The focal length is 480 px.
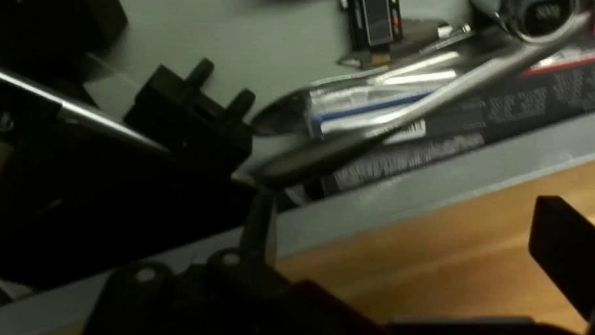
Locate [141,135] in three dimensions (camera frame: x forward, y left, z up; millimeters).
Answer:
(300, 96, 20)

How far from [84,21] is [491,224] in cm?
22.7

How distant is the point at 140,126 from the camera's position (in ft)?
0.971

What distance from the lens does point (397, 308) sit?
0.740 ft

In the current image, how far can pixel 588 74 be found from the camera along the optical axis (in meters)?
0.274

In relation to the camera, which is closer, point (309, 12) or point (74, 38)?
point (74, 38)

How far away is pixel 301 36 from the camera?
302mm

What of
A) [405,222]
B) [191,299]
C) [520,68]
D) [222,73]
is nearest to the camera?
[191,299]

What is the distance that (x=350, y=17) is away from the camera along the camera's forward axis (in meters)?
0.289

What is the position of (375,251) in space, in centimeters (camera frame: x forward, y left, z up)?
(23.5, -3.8, -4.1)

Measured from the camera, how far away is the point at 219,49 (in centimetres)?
30.4

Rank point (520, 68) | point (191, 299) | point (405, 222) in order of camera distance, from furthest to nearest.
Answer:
1. point (520, 68)
2. point (405, 222)
3. point (191, 299)

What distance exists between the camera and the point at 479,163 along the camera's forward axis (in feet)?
0.854

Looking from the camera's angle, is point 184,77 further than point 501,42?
Yes

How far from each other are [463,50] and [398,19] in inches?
1.80

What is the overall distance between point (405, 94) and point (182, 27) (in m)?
0.145

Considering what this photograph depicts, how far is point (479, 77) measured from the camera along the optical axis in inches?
10.87

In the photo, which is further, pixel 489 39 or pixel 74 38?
pixel 489 39

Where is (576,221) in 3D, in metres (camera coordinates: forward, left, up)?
(0.134, -0.079, -0.015)

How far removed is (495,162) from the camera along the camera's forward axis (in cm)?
25.6

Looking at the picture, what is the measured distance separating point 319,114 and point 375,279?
0.401 feet

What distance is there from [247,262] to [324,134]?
191 millimetres

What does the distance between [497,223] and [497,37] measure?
0.124m
